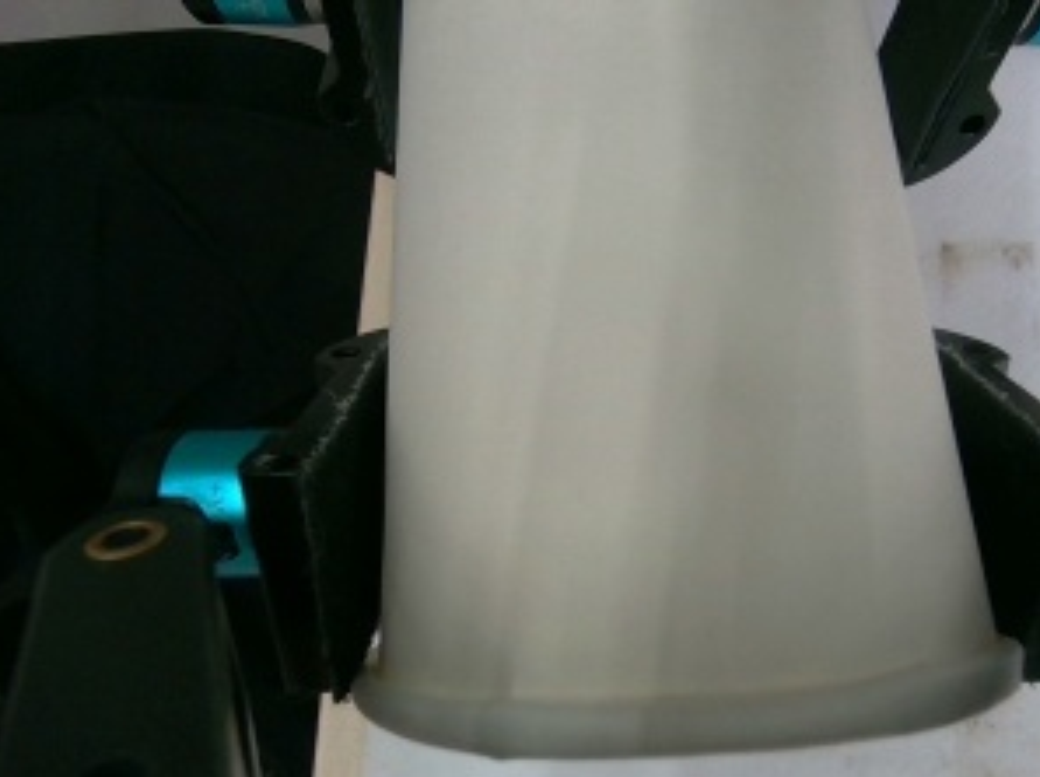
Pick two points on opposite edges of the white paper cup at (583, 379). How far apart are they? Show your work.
Actual size: about 6.0 cm
Endpoints: (390, 379), (940, 379)
Apparent size = 940 - 390 = 550 px
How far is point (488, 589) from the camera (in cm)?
7.1
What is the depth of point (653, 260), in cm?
7.4
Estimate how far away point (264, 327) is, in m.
0.342
